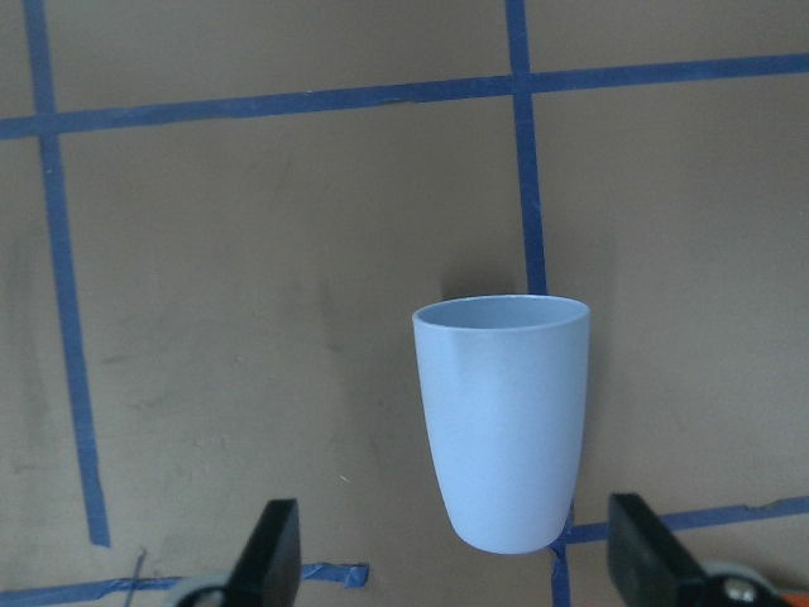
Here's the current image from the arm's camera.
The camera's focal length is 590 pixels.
the cup located at <501, 359> length estimate = 12.1 cm
required jaw opening for the cup located at <501, 359> = 6.8 cm
the cup located at <501, 359> camera depth = 23.4 cm
